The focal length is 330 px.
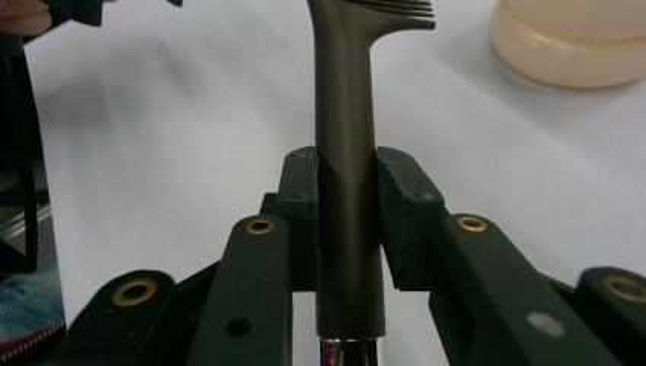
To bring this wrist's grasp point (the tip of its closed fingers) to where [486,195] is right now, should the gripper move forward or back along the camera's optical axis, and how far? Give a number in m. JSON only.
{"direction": "forward", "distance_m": 0.063}

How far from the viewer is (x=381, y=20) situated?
0.344 feet

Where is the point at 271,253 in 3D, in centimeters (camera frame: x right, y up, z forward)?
(-1.0, -1.4, 6.3)

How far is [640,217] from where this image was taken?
0.155m

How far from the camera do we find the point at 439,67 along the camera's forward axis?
23.3 centimetres

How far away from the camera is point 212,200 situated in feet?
0.693

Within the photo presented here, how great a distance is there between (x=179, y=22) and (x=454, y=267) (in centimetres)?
37.6

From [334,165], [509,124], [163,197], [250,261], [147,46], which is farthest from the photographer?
[147,46]

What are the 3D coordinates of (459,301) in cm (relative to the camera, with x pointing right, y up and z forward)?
(2.6, -2.3, 6.4)

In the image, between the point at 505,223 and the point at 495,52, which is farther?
the point at 495,52

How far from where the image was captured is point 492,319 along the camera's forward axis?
0.165 feet

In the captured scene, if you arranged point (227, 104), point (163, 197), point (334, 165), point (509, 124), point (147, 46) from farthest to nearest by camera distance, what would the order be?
point (147, 46) → point (227, 104) → point (163, 197) → point (509, 124) → point (334, 165)

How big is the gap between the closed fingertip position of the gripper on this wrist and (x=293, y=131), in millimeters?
127

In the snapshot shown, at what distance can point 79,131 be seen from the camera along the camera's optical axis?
27.9cm

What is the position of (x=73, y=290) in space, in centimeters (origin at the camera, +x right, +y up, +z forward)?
(-15.0, -6.5, 19.8)

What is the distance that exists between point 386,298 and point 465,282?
10.6 centimetres

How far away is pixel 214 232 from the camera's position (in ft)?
0.650

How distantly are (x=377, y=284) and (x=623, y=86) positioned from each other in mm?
213

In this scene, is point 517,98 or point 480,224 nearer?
point 480,224

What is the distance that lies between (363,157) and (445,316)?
44 mm

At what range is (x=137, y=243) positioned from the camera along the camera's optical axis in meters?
0.206

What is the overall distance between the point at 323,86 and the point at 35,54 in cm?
43.6

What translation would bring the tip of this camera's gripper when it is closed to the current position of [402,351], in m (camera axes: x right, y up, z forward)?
(0.027, -0.068, 0.033)

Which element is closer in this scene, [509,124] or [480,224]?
[480,224]

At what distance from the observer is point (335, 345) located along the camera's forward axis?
0.085 meters

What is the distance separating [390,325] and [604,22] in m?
0.181

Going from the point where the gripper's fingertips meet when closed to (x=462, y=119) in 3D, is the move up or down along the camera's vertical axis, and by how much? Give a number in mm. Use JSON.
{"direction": "up", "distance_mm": 46}
